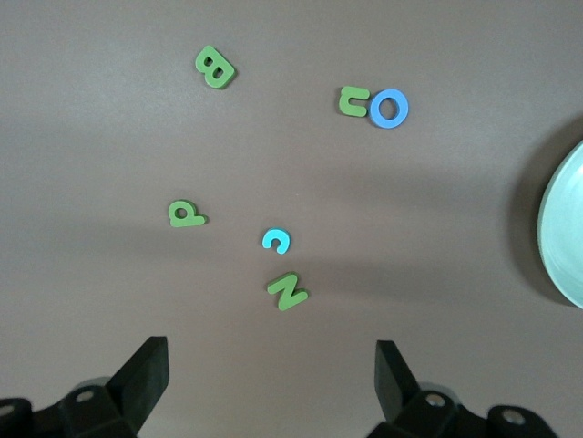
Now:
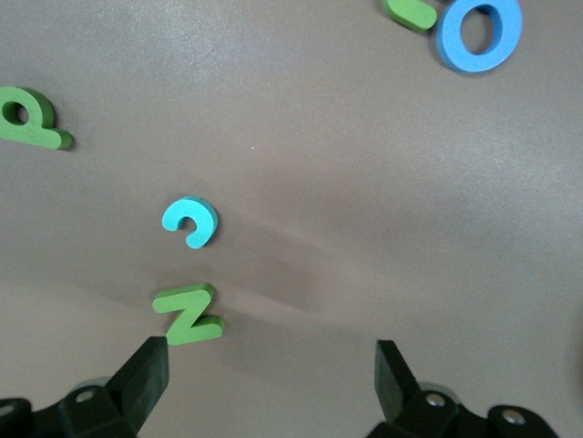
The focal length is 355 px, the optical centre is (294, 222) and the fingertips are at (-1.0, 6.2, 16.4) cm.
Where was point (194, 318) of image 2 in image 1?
[291, 291]
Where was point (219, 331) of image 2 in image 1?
[306, 295]
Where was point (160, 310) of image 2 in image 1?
[272, 292]
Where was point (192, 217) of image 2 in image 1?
[277, 238]
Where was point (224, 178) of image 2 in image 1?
[286, 213]
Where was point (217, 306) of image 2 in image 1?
[301, 283]
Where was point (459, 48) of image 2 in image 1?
[381, 119]
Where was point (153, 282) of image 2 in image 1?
[264, 278]
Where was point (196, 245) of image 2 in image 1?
[282, 251]
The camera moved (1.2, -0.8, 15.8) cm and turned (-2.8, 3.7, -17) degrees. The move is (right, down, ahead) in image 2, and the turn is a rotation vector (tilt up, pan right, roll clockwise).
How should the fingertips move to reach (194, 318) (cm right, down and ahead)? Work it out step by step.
Match in image 1: (291, 291)
Lens distortion: small
Without the rotation = (291, 291) rotated by (2.8, -3.7, 17) degrees = (251, 266)
Shift in x = 251 - 194 = 57 px
Pixels from centre = 251 - 294 = -43 px
Depth = (focal length · move right - pixels from centre · move ahead) / shift = (355 · 1.2 - (-43) · 15.8) / 57 = (426 - (-679.4)) / 57 = 1105.4 / 57 = 19.4 cm
Right of the camera = (x - centre x) · depth / focal length = (194 - 294) · 19.4 / 355 = -5.5 cm
Down from the camera = (y - centre y) · depth / focal length = (318 - 222) · 19.4 / 355 = 5.2 cm
From the fingertips = (right, down, depth) - fingertips = (-5.5, 5.2, 19.4) - (-1.0, 6.2, 16.4) = (-4.5, -1.0, 3.0) cm
If I closed now, would that point be between the fingertips? no
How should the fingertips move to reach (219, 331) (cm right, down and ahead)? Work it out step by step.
Match in image 1: (306, 295)
Lens distortion: small
Without the rotation = (306, 295) rotated by (2.8, -3.7, 17) degrees = (264, 274)
Shift in y = 274 - 331 = -57 px
Pixels from centre = 274 - 222 = 52 px
Depth = (focal length · move down - pixels from centre · move ahead) / shift = (355 · (-0.8) - 52 · 15.8) / (-57) = (-284 - 821.6) / (-57) = -1105.6 / (-57) = 19.4 cm
Right of the camera = (x - centre x) · depth / focal length = (219 - 294) · 19.4 / 355 = -4.1 cm
Down from the camera = (y - centre y) · depth / focal length = (331 - 222) · 19.4 / 355 = 6.0 cm
From the fingertips = (right, down, depth) - fingertips = (-4.1, 6.0, 19.4) - (-1.0, 6.2, 16.4) = (-3.1, -0.2, 3.0) cm
If I closed now, would that point be between the fingertips? no
